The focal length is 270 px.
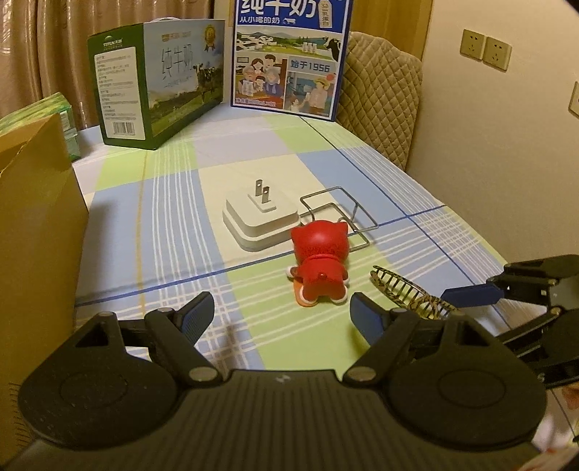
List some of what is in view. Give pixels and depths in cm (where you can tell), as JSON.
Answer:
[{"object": "green milk carton case", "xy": [156, 83], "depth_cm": 31.5}, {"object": "brown cardboard box", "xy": [32, 224]}, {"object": "white square plug adapter", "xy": [259, 219], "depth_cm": 23.6}, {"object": "red plastic cat figurine", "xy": [321, 264], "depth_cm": 20.2}, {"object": "blue milk carton case", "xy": [290, 57], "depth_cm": 44.1}, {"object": "bent silver wire stand", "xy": [341, 210]}]

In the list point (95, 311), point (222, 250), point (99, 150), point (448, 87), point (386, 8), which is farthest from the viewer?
point (448, 87)

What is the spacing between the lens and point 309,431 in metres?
0.04

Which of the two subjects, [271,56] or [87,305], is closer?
[87,305]

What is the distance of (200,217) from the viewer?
27.2 centimetres

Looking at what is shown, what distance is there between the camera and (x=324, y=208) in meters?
0.30

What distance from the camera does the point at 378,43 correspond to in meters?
0.55

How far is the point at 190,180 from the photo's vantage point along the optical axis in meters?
0.32

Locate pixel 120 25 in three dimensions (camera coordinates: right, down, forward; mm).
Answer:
(-762, -947, 762)

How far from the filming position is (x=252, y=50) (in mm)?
443

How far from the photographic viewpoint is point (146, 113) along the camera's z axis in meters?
0.33

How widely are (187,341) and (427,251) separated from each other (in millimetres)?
266

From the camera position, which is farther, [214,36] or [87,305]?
[214,36]

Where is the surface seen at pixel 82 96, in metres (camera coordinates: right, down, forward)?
(-0.988, -0.661, 0.887)

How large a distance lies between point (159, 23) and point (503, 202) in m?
0.91

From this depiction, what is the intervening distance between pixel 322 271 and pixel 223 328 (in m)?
0.08

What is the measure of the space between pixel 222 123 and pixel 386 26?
0.57 metres

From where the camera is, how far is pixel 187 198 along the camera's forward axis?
0.959 ft
